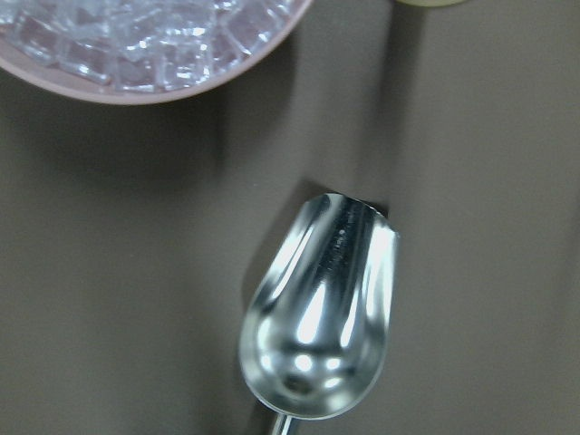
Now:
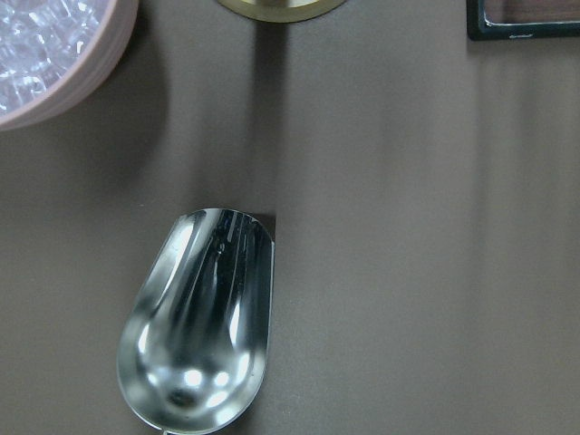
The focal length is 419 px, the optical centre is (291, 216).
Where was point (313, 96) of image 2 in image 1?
[440, 86]
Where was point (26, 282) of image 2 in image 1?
[127, 258]
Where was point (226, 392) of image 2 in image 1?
[338, 381]
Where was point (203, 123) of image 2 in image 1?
[327, 105]
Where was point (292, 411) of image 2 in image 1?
[386, 397]
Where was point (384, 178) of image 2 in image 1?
[500, 175]
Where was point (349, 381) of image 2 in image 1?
[443, 370]
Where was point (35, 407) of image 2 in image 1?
[128, 386]
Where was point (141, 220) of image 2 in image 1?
[255, 201]
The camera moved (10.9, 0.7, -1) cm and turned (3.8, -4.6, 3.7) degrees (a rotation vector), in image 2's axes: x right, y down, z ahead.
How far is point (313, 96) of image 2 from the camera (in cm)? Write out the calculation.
In image 1: (440, 86)
Lens distortion: small
Without the rotation = (440, 86) rotated by (-3.8, 4.6, -3.7) degrees = (468, 102)
Disparity in x = 468 - 313 = 155 px
Pixels from centre = 468 - 291 = 177 px
Depth = (focal length × move right - pixels from centre × move ahead) / disparity = (419 × 10.9 - 177 × (-1)) / 155 = (4567.1 - (-177)) / 155 = 4744.1 / 155 = 30.6 cm
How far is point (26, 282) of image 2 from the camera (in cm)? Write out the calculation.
In image 1: (127, 258)
Lens distortion: small
Without the rotation = (127, 258) rotated by (-3.8, 4.6, -3.7) degrees = (167, 294)
Disparity in x = 167 - 26 = 141 px
Pixels from centre = 167 - 291 = -124 px
Depth = (focal length × move right - pixels from centre × move ahead) / disparity = (419 × 10.9 - (-124) × (-1)) / 141 = (4567.1 - 124) / 141 = 4443.1 / 141 = 31.5 cm
